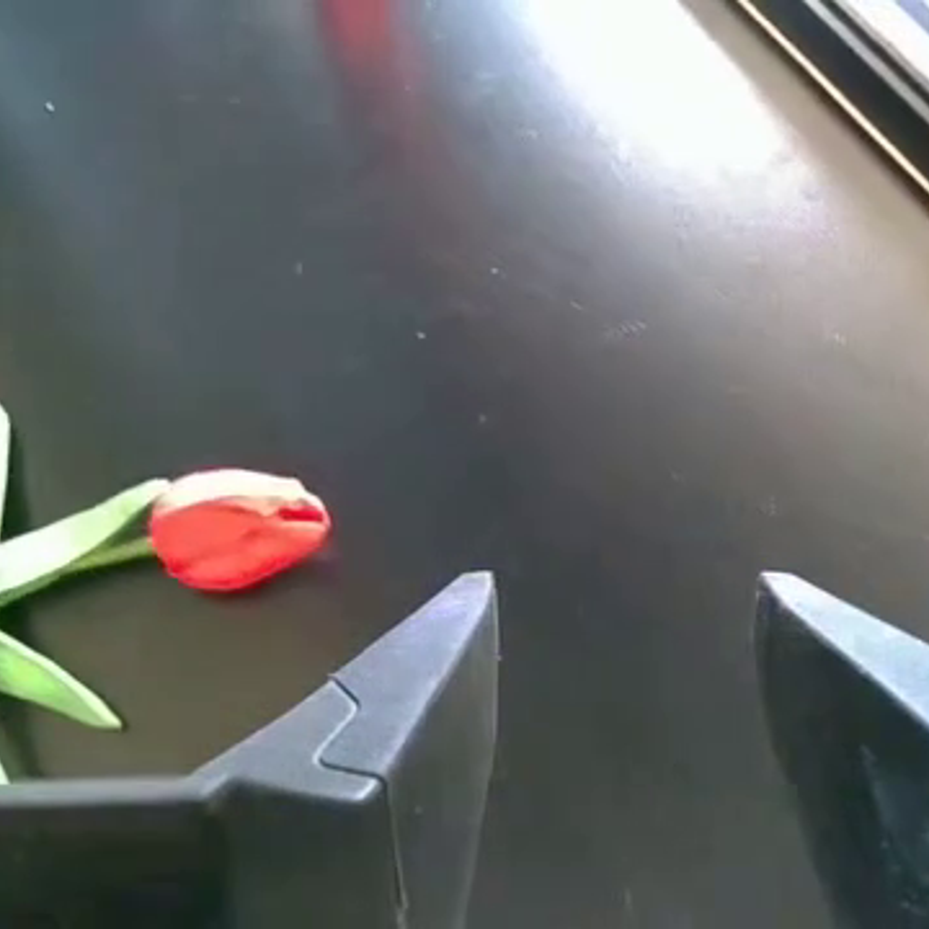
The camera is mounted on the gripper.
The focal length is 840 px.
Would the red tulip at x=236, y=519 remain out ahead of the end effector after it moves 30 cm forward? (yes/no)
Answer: no
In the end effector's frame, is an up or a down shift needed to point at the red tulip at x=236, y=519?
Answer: down
